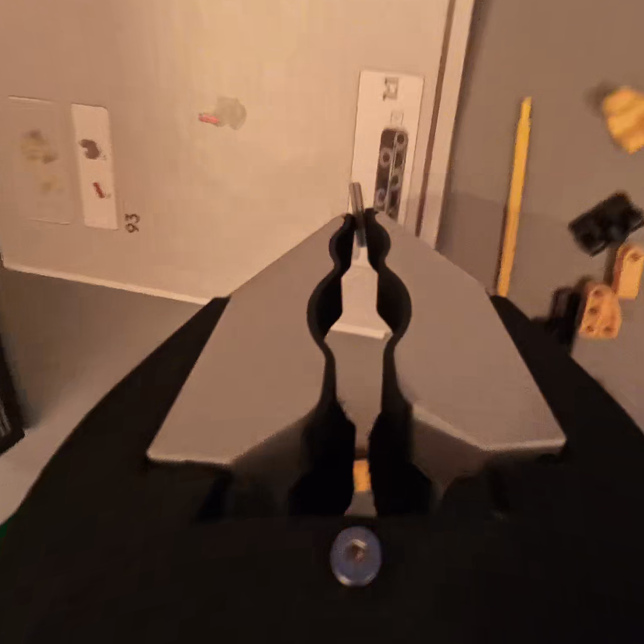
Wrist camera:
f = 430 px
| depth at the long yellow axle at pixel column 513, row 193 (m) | 0.157 |
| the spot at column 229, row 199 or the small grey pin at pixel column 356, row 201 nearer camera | small grey pin at pixel column 356, row 201 |
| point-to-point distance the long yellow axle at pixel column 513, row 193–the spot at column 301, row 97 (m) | 0.092 |
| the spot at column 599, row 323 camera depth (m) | 0.172 |
